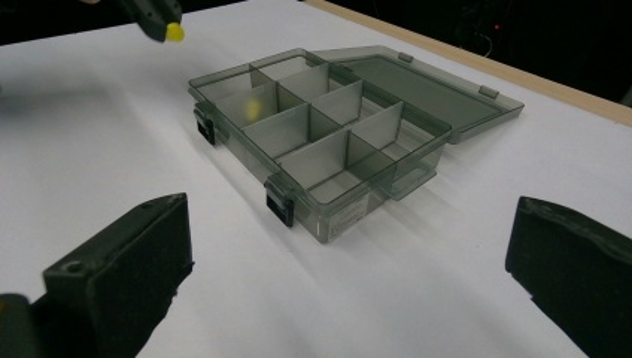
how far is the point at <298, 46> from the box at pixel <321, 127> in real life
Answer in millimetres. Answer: My estimate is 244 millimetres.
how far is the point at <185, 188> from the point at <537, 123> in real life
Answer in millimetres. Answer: My estimate is 339 millimetres.
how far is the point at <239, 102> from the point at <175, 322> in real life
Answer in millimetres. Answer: My estimate is 180 millimetres.
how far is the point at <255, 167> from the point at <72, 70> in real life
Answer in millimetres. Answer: My estimate is 340 millimetres.
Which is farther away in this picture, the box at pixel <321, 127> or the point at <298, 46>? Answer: The point at <298, 46>.
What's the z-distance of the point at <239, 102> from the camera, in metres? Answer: I'd estimate 0.283 metres.
